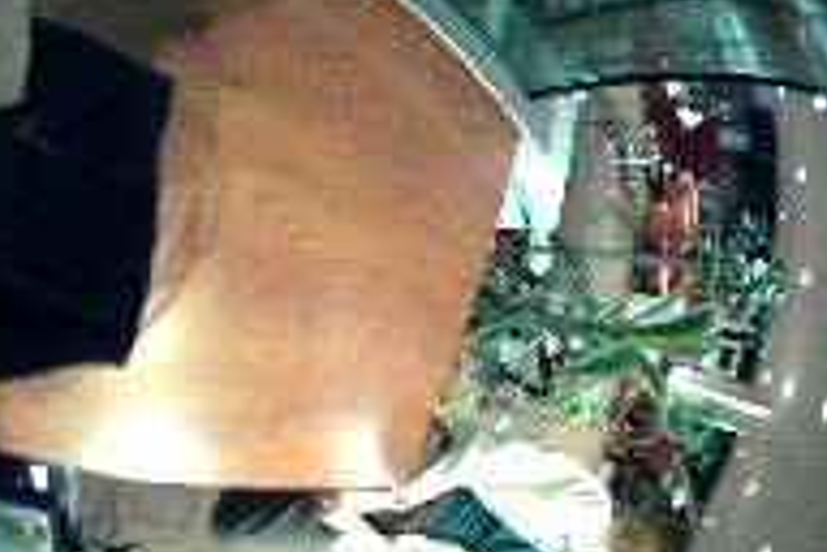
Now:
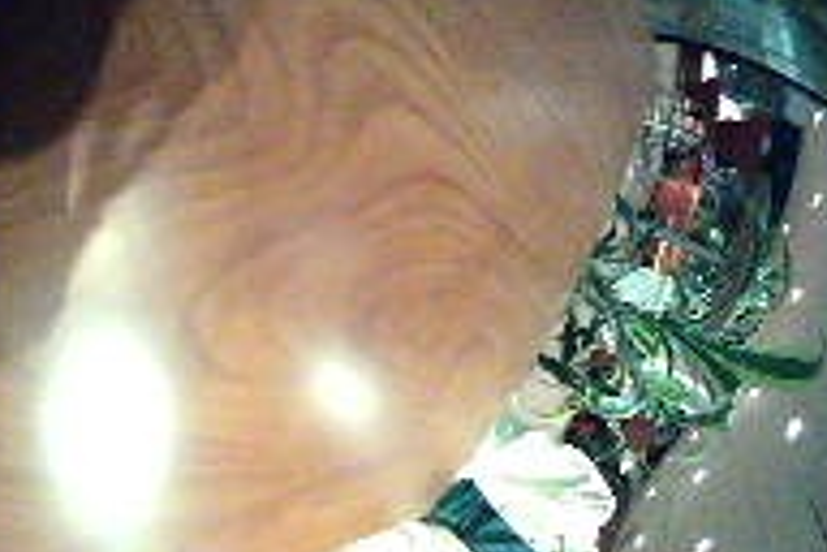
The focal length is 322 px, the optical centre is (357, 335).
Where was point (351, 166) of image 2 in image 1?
[296, 258]
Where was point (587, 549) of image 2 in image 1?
[594, 548]
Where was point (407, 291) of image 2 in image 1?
[329, 302]
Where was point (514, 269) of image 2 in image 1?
[397, 292]
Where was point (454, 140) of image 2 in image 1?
[337, 241]
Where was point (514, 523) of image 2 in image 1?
[517, 528]
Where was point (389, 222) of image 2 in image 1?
[315, 275]
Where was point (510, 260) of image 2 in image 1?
[392, 287]
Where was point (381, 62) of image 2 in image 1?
[301, 223]
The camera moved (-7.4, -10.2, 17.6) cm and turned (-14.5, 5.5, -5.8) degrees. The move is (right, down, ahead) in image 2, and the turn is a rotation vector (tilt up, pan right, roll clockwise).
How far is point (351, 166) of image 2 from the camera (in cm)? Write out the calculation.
Same point in image 1: (296, 258)
Lens distortion: too large to triangulate
Depth ≈ 9.3 cm
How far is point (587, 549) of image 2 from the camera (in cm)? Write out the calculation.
Same point in image 1: (594, 548)
Lens distortion: too large to triangulate
Depth ≈ 54.6 cm
